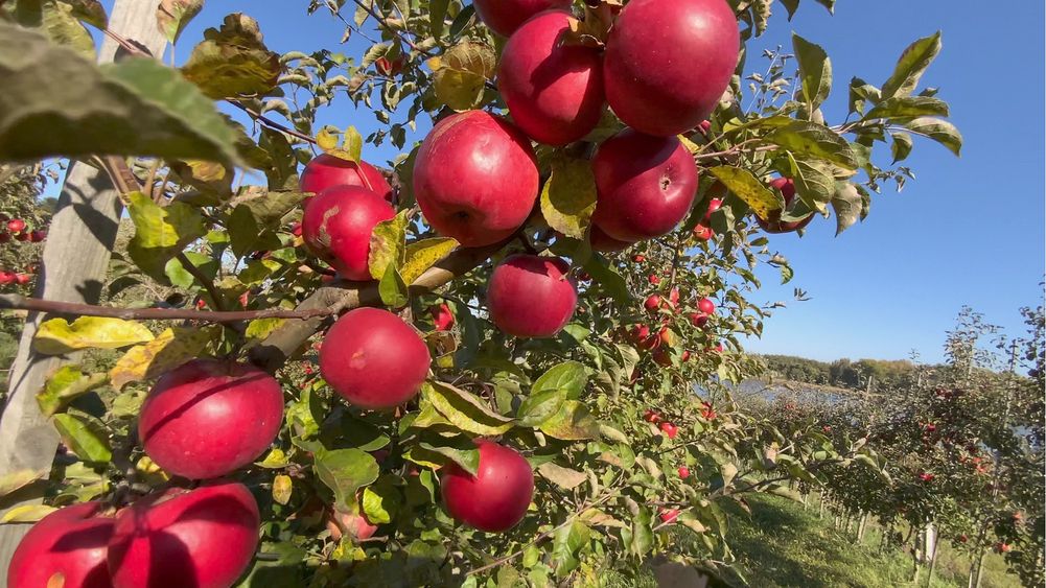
**Question:** Is the green leaf at <88, 335> nearer to the camera than the thin twig at <272, 122>, or the other way round?
**Answer:** the green leaf

**Question:** Give me the range from the camera to the red apple at <210, 418>. Answer in metres. Round it.
**Answer:** approximately 0.36 meters

**Question:** am i right that the tree branch at <361, 299> is further from camera than the surface at <692, 68>
Write 1 for yes and 0 for no.
**Answer:** 1

**Question:** Depth reading at the surface at <88, 437>? Answer in metres. Round it.
**Answer:** approximately 0.39 meters

**Question:** Tell me the distance between the camera and the surface at <542, 81>. Answer in metres. Round it.
**Answer:** approximately 0.36 meters

**Question:** What's the camera depth reading for the surface at <362, 385>? Answer in metres. Round it.
**Answer:** approximately 0.40 meters

